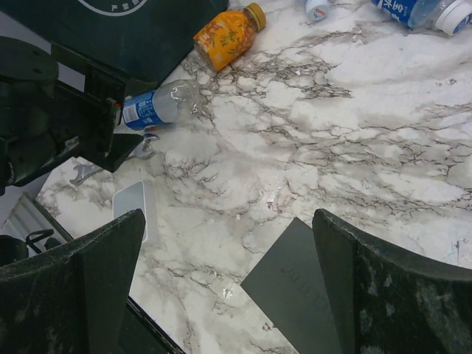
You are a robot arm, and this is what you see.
If the bottle seen at x=228, y=36 drifted to the left in the image, would it gain clearance from the white cap seen at x=456, y=16? Answer in JSON. -> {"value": "yes"}
Fill the blank with right or left so the sentence is incorrect for the camera view: 'The gripper is not to the ___ of the white cap seen at x=456, y=16.'
Answer in JSON. -> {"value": "left"}
